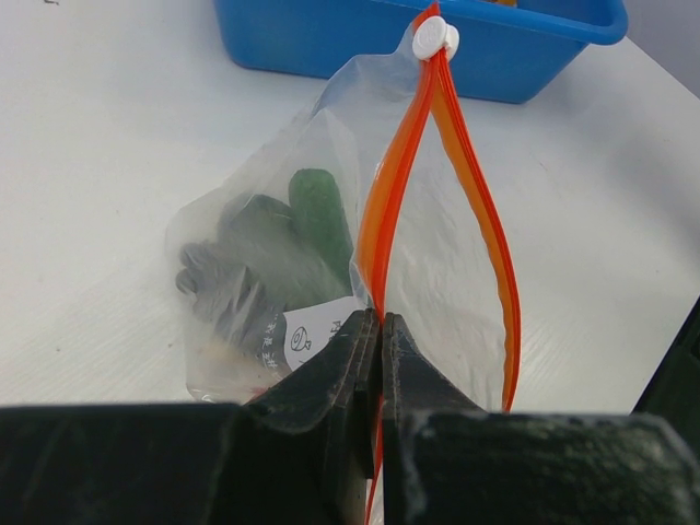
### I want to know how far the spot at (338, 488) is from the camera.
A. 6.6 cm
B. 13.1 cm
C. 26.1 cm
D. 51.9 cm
A. 6.6 cm

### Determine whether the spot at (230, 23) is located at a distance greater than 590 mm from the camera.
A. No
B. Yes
A. No

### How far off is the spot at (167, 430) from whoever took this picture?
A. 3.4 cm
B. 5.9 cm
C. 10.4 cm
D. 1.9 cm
A. 3.4 cm

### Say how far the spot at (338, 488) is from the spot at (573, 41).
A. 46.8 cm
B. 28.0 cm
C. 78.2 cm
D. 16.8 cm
A. 46.8 cm

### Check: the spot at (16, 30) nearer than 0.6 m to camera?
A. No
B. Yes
B. Yes

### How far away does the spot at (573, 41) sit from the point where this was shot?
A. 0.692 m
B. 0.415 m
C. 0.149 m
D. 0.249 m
B. 0.415 m

